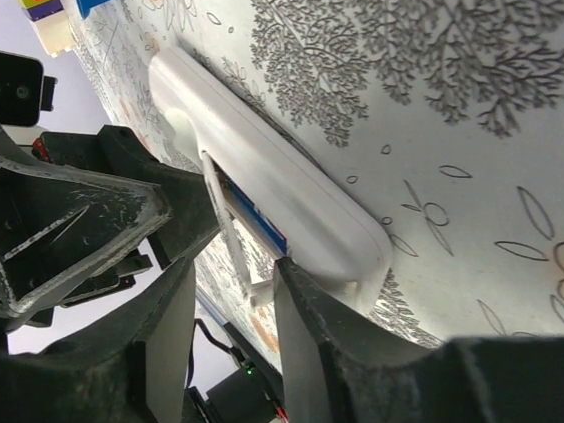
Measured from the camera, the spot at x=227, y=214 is 15.1 centimetres away.
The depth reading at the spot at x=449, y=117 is 8.9 centimetres.
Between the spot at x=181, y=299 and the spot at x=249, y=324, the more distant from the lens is the spot at x=249, y=324.
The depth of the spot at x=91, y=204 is 16.7 centimetres.
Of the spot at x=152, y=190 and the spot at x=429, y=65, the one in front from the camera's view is the spot at x=429, y=65.
